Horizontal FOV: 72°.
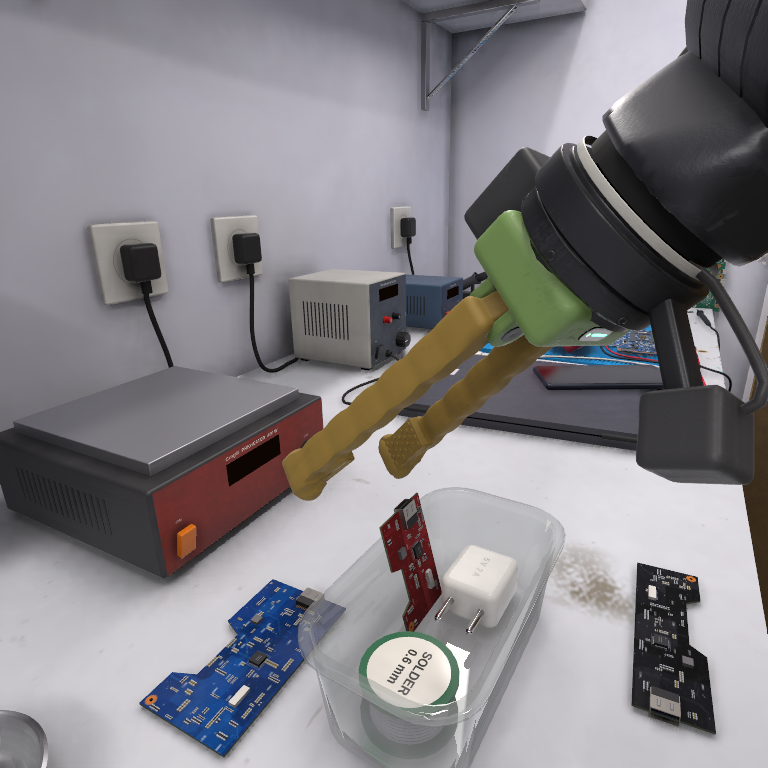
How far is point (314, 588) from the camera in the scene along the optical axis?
1.147 ft

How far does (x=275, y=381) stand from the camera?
74.9 cm

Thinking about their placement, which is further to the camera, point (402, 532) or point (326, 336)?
point (326, 336)

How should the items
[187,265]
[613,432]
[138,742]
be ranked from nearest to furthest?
[138,742] < [613,432] < [187,265]

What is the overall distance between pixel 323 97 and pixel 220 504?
28.60 inches

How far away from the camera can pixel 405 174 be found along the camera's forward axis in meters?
1.139

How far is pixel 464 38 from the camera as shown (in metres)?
1.232

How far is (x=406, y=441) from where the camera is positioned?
0.994 feet

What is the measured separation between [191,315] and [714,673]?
63.4 cm

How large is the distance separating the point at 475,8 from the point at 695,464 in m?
1.190

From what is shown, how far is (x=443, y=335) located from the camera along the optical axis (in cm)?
20.3

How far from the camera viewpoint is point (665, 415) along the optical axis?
152mm

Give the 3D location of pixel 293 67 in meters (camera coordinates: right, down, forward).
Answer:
(-0.134, -0.470, 0.787)

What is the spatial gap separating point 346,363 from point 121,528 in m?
0.469

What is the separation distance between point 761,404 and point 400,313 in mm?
705

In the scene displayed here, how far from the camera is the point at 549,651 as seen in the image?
0.298 meters

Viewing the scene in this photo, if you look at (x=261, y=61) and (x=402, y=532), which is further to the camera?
(x=261, y=61)

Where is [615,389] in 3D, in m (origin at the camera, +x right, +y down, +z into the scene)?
(0.277, 0.007, 0.634)

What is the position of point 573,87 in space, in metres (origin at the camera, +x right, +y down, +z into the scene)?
(0.414, -0.648, 1.157)

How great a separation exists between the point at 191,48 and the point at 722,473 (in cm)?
71.9

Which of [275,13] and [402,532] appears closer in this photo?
[402,532]

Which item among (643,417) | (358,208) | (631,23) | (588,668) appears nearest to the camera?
(643,417)

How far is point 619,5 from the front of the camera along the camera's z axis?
3.528 feet
